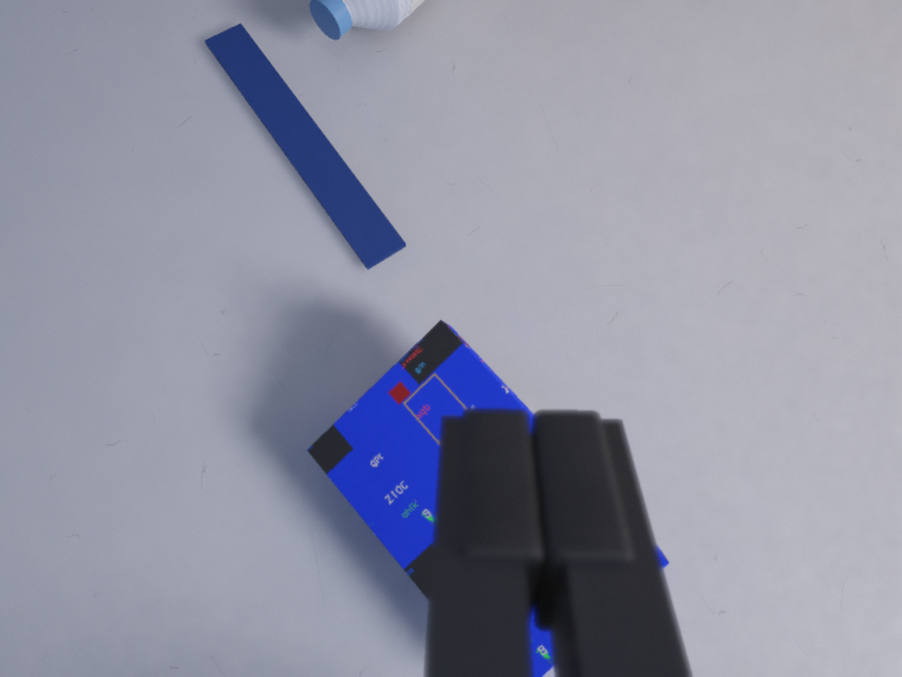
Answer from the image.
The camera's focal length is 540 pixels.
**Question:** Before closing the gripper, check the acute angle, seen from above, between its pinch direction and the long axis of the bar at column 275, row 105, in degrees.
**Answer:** 53

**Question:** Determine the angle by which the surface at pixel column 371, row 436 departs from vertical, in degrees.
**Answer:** 73

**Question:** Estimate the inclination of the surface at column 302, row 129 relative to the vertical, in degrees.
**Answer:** 90

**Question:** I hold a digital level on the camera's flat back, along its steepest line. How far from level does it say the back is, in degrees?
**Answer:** 18

